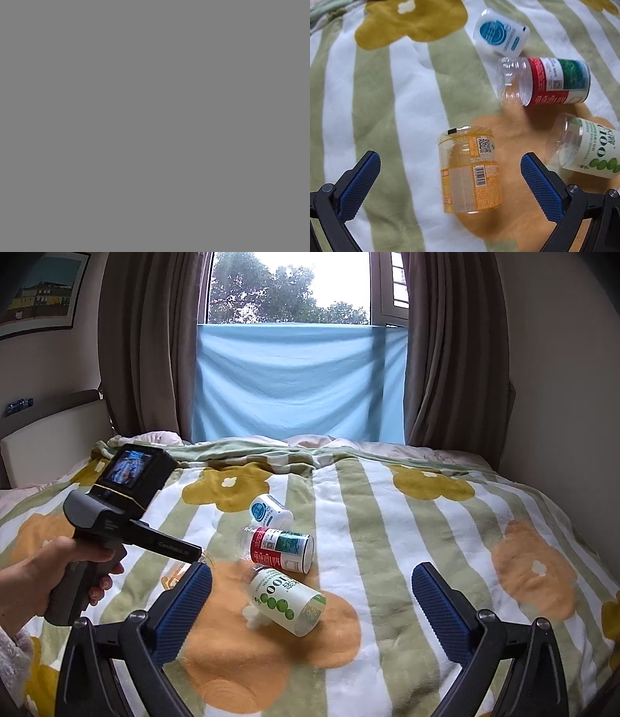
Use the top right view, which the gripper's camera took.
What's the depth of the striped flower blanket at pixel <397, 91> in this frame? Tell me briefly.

Estimated at 21.7 centimeters.

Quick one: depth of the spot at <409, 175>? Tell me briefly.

Around 18.3 centimeters.

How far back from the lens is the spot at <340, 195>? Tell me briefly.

Around 6.2 centimeters.

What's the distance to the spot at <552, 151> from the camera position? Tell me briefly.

18.0 centimeters from the camera.

